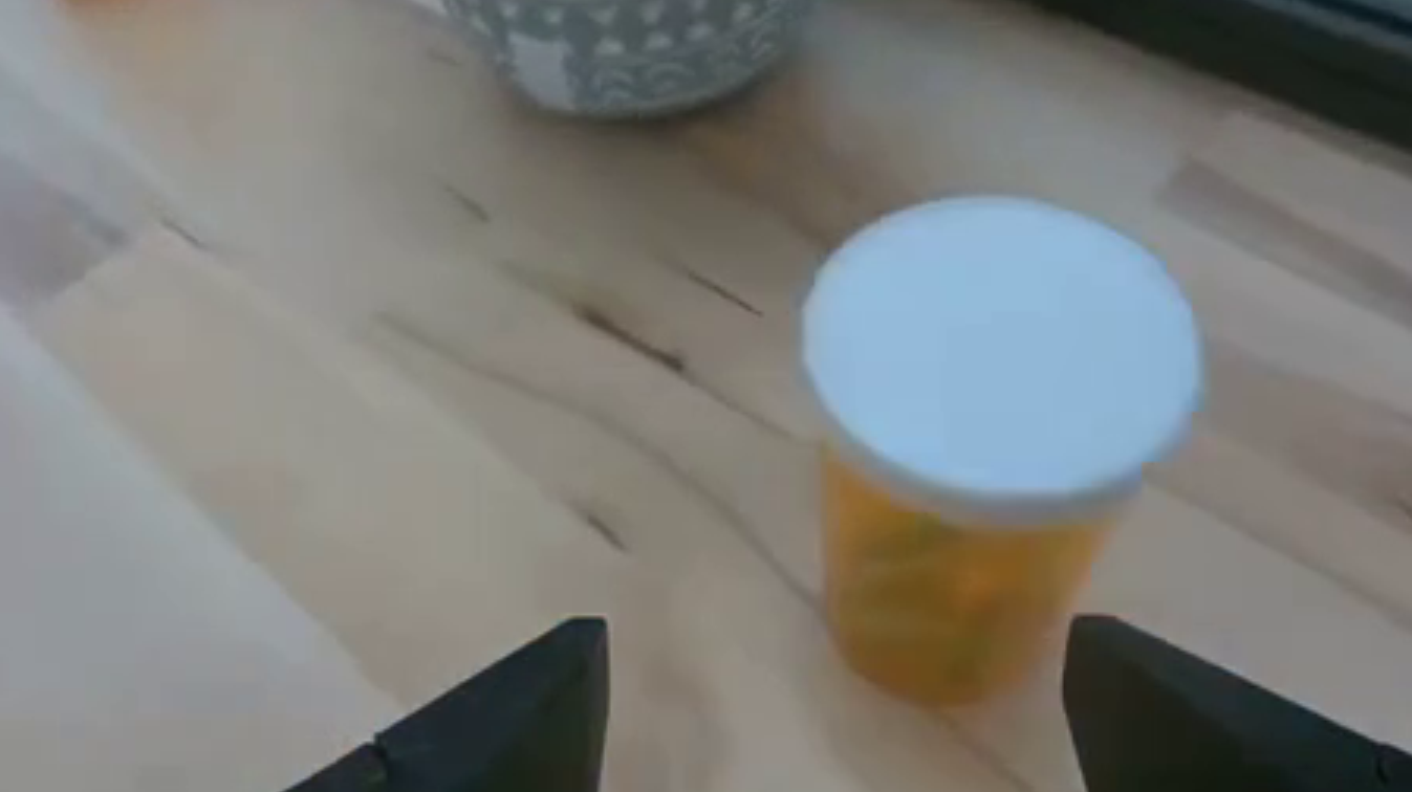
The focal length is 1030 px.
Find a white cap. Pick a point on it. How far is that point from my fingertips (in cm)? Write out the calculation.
Where the fingertips would meet: at (845, 659), depth ≈ 10.9 cm
White cap: at (1001, 344), depth ≈ 11.4 cm
Forward = object depth - fingertip depth = 11.4 - 10.9 = 0.5 cm
Right of the fingertips ≈ 1.8 cm
Down from the fingertips ≈ -3.4 cm
Total distance = √(forward² + right² + down²) = √(0.5² + 1.8² + (-3.4)²) = 3.9 cm
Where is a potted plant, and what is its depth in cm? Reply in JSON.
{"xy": [630, 7], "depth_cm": 20.6}
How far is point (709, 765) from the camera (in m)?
0.157
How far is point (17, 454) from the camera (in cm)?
20.0
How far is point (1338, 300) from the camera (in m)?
0.201
